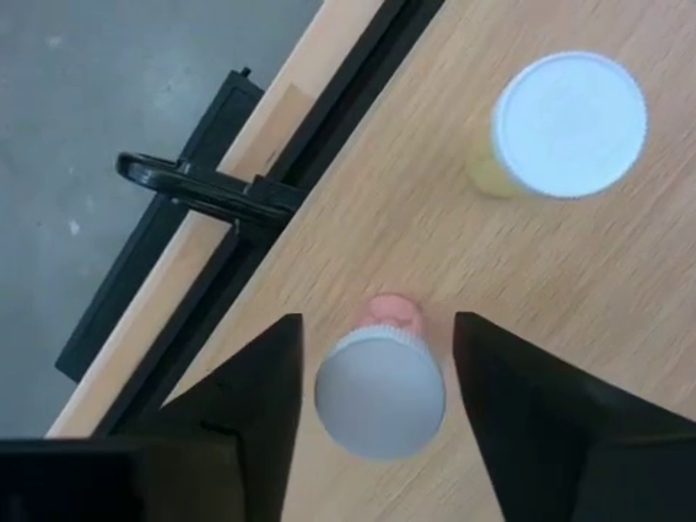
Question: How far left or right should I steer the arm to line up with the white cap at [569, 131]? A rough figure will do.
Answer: Right: 0.03 m.

